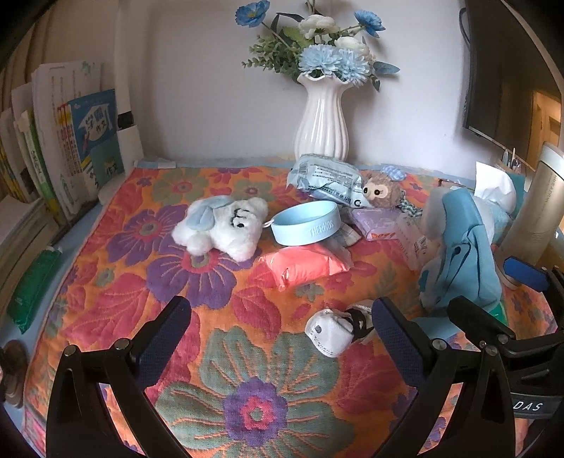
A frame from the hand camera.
Quick one: depth of the flowered cloth at column 218, row 352? In inches, please.
Answer:
5.2
Is the white fluffy plush at column 225, row 225 set back farther from the camera than the small white sock-like toy at column 333, row 331? Return a boolean.
Answer:
true
Is it more than 4 inches from the camera to the small owl plush at column 382, row 192? Return a boolean.
Answer:
true
Estimate the camera's range to pixel column 125, row 153. In inches, please.
Answer:
12.7
What is the distance between the camera and pixel column 288, row 149? In inches, please.
Answer:
17.1
In this picture, how far from the camera is pixel column 302, row 157? In inches, please.
Answer:
11.3
